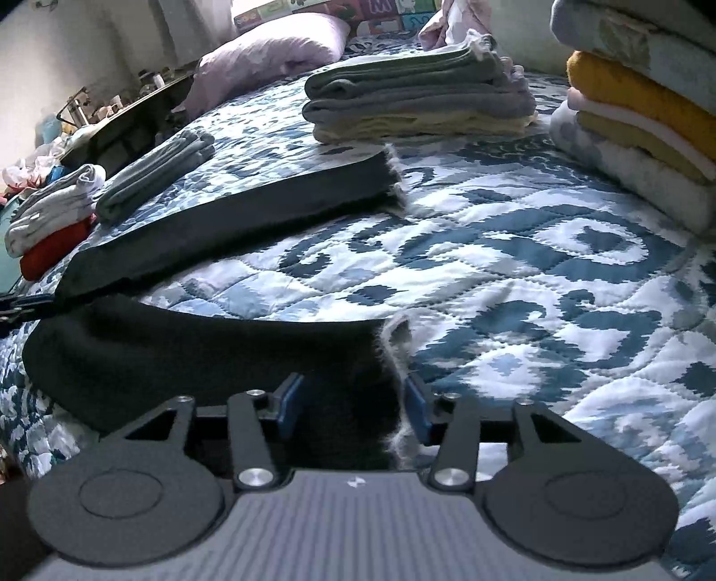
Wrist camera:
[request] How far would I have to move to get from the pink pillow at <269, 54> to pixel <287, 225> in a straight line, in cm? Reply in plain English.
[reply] The straight-line distance between the pink pillow at <269, 54> and pixel <287, 225> is 110.3 cm.
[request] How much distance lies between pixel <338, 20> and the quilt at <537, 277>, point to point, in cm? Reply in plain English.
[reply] Pixel <338, 20> and the quilt at <537, 277> are 167.3 cm apart.
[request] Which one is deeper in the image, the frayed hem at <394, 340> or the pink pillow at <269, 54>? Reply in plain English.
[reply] Between the pink pillow at <269, 54> and the frayed hem at <394, 340>, the more distant from the lens is the pink pillow.
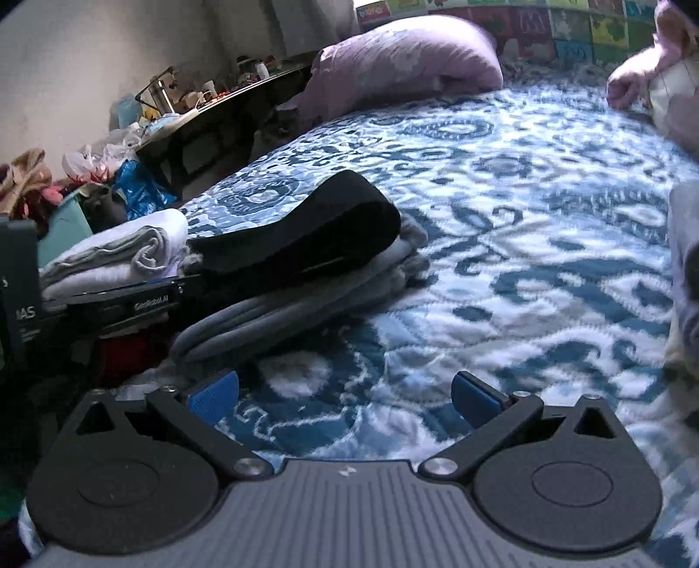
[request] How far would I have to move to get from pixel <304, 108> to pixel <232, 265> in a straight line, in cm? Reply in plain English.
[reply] The straight-line distance between pixel <304, 108> and pixel <232, 265> is 104.9 cm.
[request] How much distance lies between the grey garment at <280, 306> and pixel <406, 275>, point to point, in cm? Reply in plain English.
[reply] The grey garment at <280, 306> and pixel <406, 275> are 11.1 cm apart.
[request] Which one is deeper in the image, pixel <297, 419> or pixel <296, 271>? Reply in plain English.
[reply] Between pixel <296, 271> and pixel <297, 419>, the more distant from the lens is pixel <296, 271>.
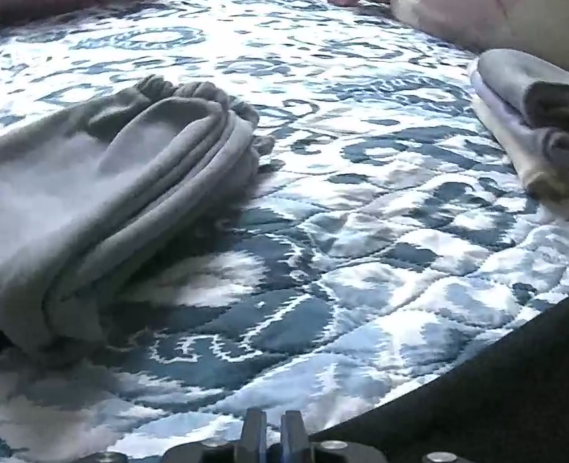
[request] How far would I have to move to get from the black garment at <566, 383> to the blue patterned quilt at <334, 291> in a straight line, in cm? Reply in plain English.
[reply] The straight-line distance between the black garment at <566, 383> and the blue patterned quilt at <334, 291> is 13.5 cm.
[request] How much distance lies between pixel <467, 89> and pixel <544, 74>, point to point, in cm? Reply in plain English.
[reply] Pixel <467, 89> and pixel <544, 74> are 21.3 cm apart.
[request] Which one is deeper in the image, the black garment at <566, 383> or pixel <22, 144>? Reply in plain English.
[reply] Between pixel <22, 144> and the black garment at <566, 383>, the more distant from the lens is pixel <22, 144>.
